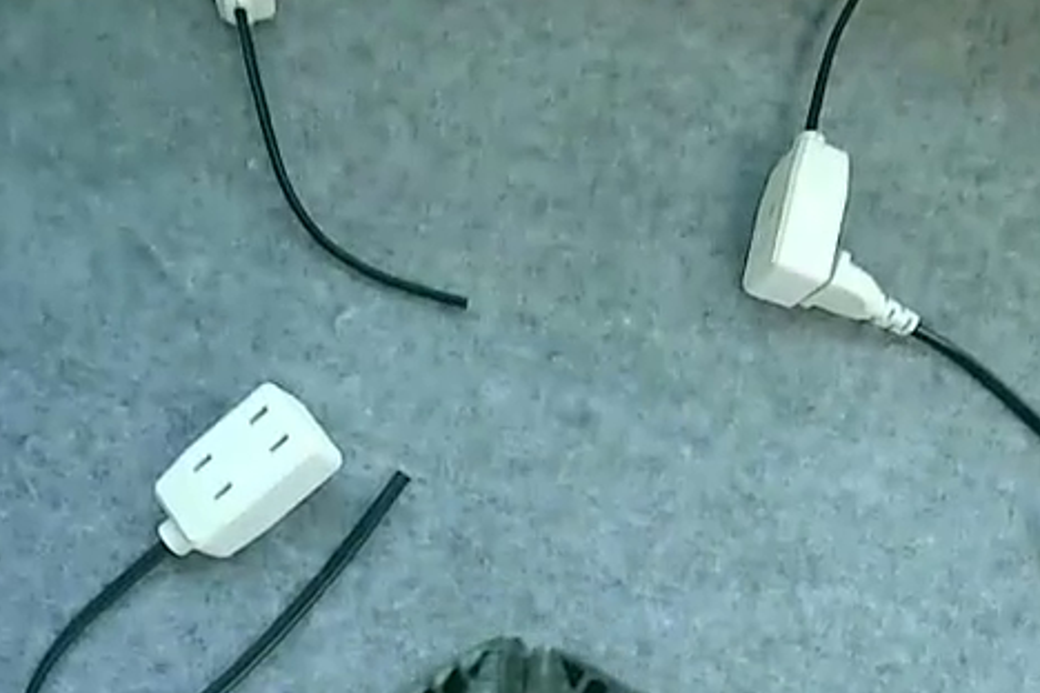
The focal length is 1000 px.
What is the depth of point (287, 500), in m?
0.304
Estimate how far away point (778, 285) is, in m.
0.334
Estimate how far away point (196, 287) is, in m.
0.328
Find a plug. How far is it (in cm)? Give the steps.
Position in the image: (243, 476)
Opposite edges: (165, 540), (312, 417)
Apparent span = √((312 − 165)² + (540 − 417)²) = 192 px
Actual span ≈ 5.7 cm
Depth = focal length × actual span / apparent span = 1000 × 5.7 / 192 = 29.7 cm
